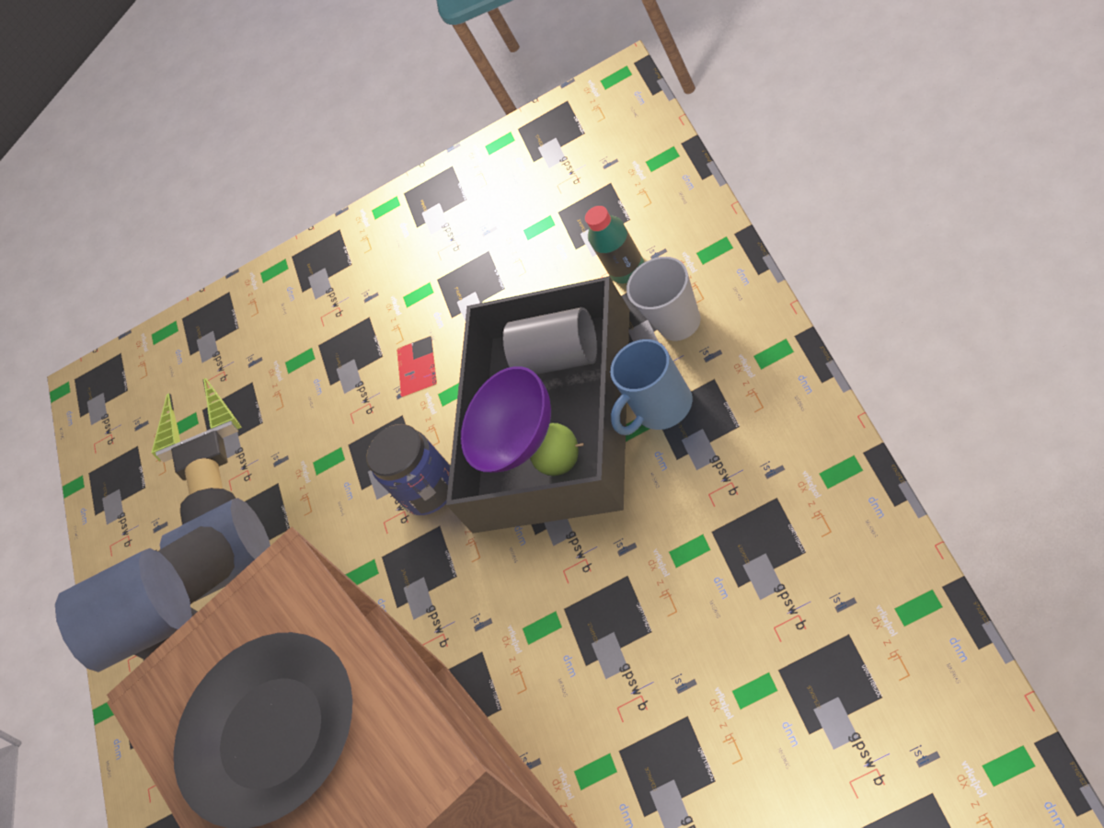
Prompt: Camera-to-jar at (409, 468) range?
[a] 0.90 metres
[b] 1.87 metres
[c] 1.30 metres
Response: b

Prompt: How far is the mug at (551, 341) from the bowl at (506, 420)?
[a] 0.11 metres
[b] 0.06 metres
Response: a

Prompt: Tell me the distance between the camera and pixel (514, 100).
[a] 2.02 metres
[b] 6.71 metres
[c] 3.68 metres
Response: c

Prompt: is the mug at (551, 341) more distant from the lens than pixel (122, 684)
[a] No
[b] Yes
Response: b

Prompt: Find which of the bowl at (506, 420) and pixel (521, 824) lies farther from the camera.
[a] the bowl at (506, 420)
[b] pixel (521, 824)
Response: a

Prompt: I'd like the distance from the camera to the cup at (662, 290).
[a] 1.22 metres
[b] 1.95 metres
Response: b

